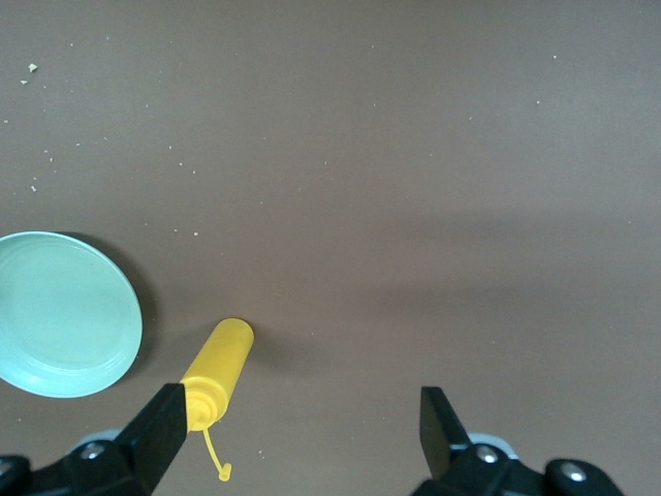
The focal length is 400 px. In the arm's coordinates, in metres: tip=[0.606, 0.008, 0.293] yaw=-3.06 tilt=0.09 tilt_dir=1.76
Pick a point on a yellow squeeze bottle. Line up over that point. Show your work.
Yellow squeeze bottle: at (210, 379)
Spot straight below the gripper: (318, 249)
Gap right in the picture ~ -0.094 m
Gap up in the picture ~ -0.090 m
Picture right, in the arm's axes = (cos(yaw), sin(yaw)) = (cos(-3.06), sin(-3.06)) = (-0.997, -0.082)
Picture up, in the arm's axes = (-sin(yaw), cos(yaw)) = (0.082, -0.997)
Move = gap right * picture right + gap up * picture up = -0.094 * (-0.997, -0.082) + (-0.090) * (0.082, -0.997) = (0.086, 0.097) m
New position = tip + move = (0.606, 0.008) + (0.086, 0.097) = (0.692, 0.105) m
Distance to move = sqrt(0.086**2 + 0.097**2) = 0.130 m
Lined up before moving (within 0.02 m)? 0.130 >= 0.02, so no
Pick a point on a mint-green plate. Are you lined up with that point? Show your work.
Mint-green plate: at (69, 309)
Spot straight below the gripper: (318, 249)
Gap right in the picture ~ -0.288 m
Gap up in the picture ~ -0.068 m
Picture right, in the arm's axes = (cos(yaw), sin(yaw)) = (cos(-3.06), sin(-3.06)) = (-0.997, -0.082)
Picture up, in the arm's axes = (-sin(yaw), cos(yaw)) = (0.082, -0.997)
Move = gap right * picture right + gap up * picture up = -0.288 * (-0.997, -0.082) + (-0.068) * (0.082, -0.997) = (0.282, 0.091) m
New position = tip + move = (0.606, 0.008) + (0.282, 0.091) = (0.888, 0.099) m
Distance to move = sqrt(0.282**2 + 0.091**2) = 0.296 m
Lined up (within 0.02 m)? 0.296 >= 0.02, so no
